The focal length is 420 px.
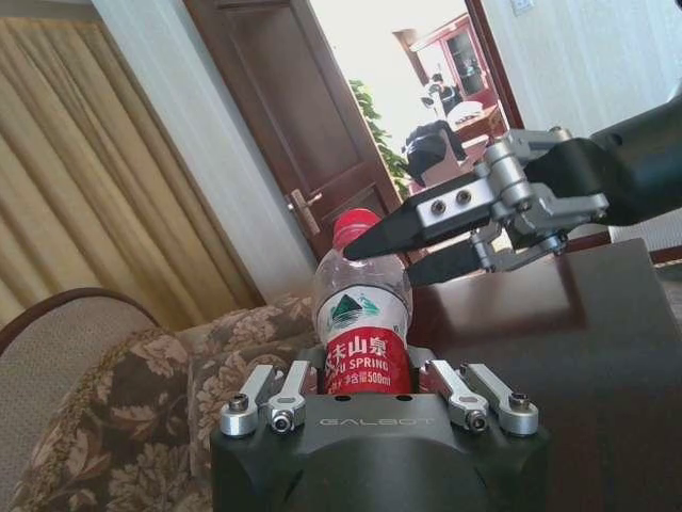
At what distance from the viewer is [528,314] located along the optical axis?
0.58 metres

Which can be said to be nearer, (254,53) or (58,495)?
(58,495)

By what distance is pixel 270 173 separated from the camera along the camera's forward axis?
199.6 cm

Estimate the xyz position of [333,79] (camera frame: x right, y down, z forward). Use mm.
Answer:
(-54, -1008, 2319)

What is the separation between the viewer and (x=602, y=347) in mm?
452

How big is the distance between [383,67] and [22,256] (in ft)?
15.37

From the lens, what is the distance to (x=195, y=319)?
7.837ft

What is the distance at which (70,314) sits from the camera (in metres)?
1.42

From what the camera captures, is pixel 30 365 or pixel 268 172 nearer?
pixel 30 365

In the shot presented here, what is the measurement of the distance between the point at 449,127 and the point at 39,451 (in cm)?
343.9

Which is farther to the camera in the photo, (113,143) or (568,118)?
(113,143)

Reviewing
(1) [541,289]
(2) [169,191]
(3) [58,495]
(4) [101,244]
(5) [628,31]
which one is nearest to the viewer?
(1) [541,289]

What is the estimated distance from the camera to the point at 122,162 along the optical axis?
7.723ft

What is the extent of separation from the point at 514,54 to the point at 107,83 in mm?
2188

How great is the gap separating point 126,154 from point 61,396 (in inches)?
61.26

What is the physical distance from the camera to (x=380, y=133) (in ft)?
11.40

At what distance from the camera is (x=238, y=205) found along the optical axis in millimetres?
2164

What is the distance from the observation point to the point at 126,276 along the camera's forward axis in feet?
7.22

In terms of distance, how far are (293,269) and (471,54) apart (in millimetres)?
4855

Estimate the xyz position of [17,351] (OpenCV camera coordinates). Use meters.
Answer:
(-1.007, 0.279, 1.287)

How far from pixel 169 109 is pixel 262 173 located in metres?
0.58

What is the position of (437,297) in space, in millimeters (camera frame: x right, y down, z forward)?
(169, 64, 750)

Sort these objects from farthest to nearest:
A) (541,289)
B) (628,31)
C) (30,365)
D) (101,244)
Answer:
(101,244) → (628,31) → (30,365) → (541,289)
